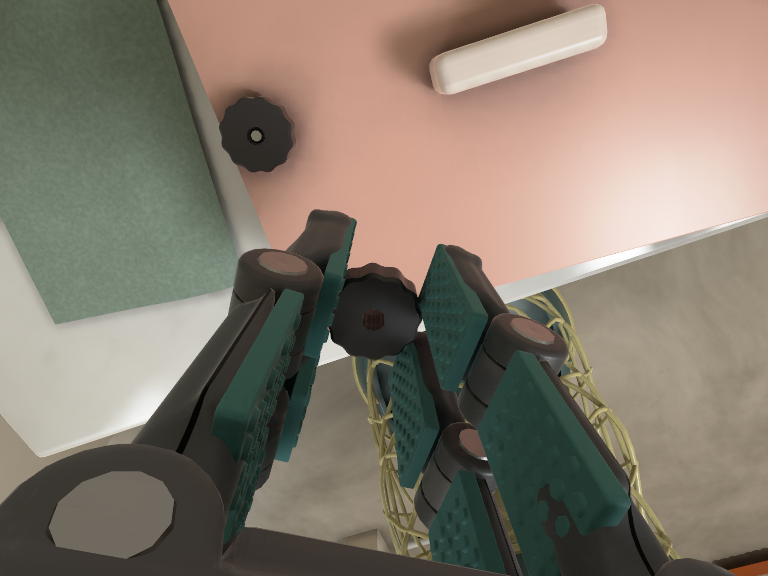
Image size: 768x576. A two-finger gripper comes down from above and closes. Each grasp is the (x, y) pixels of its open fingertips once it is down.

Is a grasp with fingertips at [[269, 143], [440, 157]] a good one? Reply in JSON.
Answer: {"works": false, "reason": "finger_hits_object"}

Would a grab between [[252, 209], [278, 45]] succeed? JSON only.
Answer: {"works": true}

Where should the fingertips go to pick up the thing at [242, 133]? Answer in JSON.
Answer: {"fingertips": [[231, 68], [289, 190]]}

